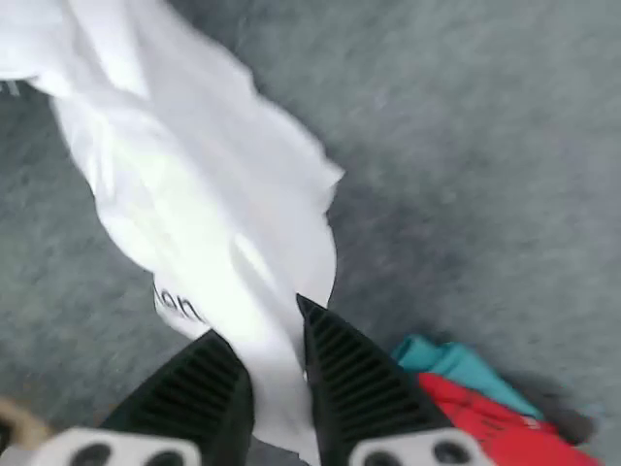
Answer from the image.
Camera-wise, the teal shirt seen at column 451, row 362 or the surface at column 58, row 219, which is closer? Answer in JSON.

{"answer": "surface at column 58, row 219"}

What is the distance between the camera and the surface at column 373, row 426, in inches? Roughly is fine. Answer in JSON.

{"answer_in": 3}

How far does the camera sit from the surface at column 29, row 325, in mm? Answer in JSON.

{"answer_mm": 241}

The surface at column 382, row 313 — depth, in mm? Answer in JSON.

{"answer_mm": 300}

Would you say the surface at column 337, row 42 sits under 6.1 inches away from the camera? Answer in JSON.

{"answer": false}

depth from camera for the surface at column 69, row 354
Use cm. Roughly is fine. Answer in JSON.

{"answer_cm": 25}

